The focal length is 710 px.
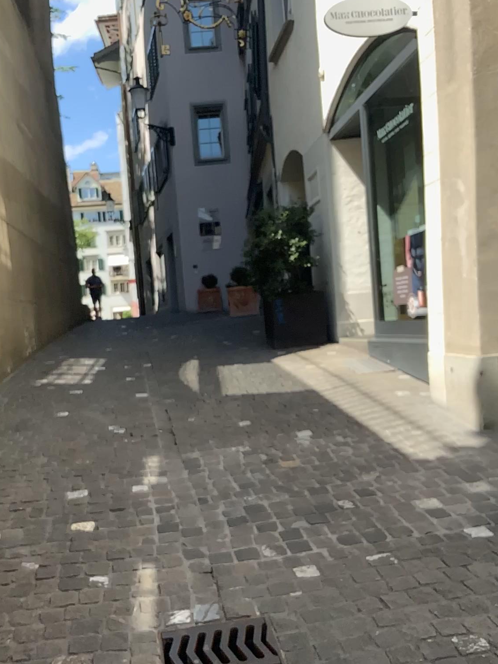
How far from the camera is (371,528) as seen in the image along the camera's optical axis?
10.1 ft

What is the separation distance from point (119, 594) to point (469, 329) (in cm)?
271

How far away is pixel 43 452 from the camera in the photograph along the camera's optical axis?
4.36 metres

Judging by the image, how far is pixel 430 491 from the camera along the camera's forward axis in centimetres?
343

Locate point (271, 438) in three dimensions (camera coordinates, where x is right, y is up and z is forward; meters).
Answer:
(0.14, -0.67, 4.44)

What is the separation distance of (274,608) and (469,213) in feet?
9.14

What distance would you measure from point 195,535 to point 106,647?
34.7 inches

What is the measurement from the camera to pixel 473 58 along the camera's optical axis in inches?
172

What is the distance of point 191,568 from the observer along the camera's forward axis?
283 centimetres

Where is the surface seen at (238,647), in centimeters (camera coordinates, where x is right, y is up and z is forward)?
(-3, -104, 231)

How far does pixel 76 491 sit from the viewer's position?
3682 mm

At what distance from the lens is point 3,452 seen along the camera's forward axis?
438 centimetres

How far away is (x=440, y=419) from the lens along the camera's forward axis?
4.52m

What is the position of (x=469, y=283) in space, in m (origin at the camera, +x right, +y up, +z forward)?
(1.33, 0.29, 4.34)

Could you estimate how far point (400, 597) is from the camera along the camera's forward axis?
8.22ft

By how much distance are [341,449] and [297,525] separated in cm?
103
